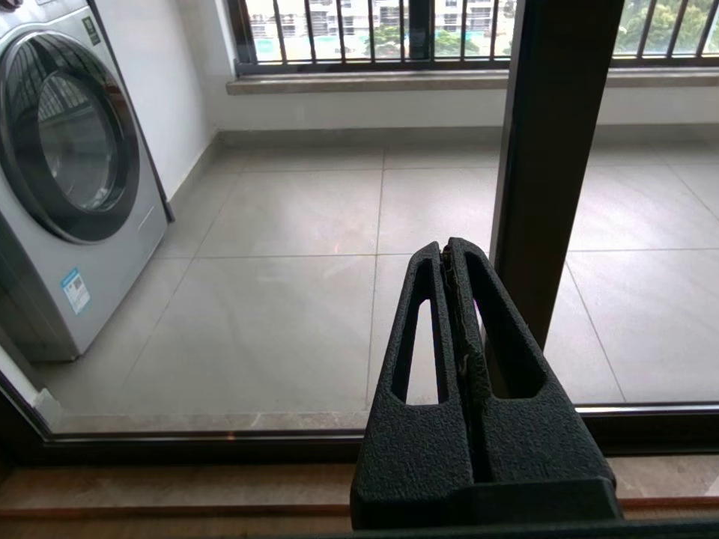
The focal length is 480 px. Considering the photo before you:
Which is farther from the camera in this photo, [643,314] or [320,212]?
[320,212]

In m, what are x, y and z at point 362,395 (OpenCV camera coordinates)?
(0.009, 0.309, 1.182)

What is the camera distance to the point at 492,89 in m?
2.048

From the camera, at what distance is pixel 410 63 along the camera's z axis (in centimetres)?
222.7

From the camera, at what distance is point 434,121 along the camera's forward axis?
216.5 centimetres

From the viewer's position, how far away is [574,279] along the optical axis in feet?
4.720

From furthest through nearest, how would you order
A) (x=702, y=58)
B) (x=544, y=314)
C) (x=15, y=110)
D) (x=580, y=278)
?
(x=702, y=58), (x=580, y=278), (x=15, y=110), (x=544, y=314)

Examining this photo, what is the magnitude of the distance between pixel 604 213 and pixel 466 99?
0.808 metres

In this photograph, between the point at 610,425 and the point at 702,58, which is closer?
the point at 610,425

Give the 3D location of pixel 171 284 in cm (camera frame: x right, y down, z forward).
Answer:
(-57.9, 4.8, 155.8)

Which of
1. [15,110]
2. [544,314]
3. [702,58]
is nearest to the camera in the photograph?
[544,314]

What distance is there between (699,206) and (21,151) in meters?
2.053

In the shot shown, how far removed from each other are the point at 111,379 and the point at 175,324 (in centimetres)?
21.5

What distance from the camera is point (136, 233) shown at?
5.017 ft

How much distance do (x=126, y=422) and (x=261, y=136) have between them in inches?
60.12

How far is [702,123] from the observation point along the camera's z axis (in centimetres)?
205.7

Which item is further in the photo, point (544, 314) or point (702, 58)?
point (702, 58)

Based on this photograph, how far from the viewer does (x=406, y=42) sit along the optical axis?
7.211 feet

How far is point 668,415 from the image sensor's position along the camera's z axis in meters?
0.904

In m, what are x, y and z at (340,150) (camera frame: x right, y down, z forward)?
(-0.079, -0.524, 2.137)

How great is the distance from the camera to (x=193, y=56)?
81.72 inches

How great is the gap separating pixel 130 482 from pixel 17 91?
81.4 centimetres

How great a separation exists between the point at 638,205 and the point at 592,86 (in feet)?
4.747
